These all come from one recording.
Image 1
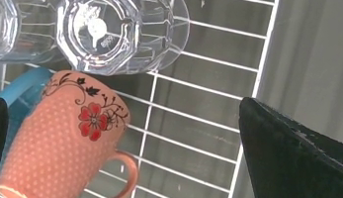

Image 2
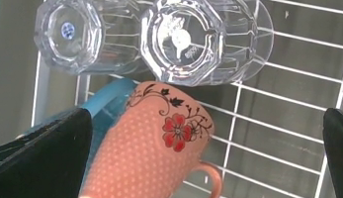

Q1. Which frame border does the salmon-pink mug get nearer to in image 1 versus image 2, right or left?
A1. left

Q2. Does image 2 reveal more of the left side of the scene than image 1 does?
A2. yes

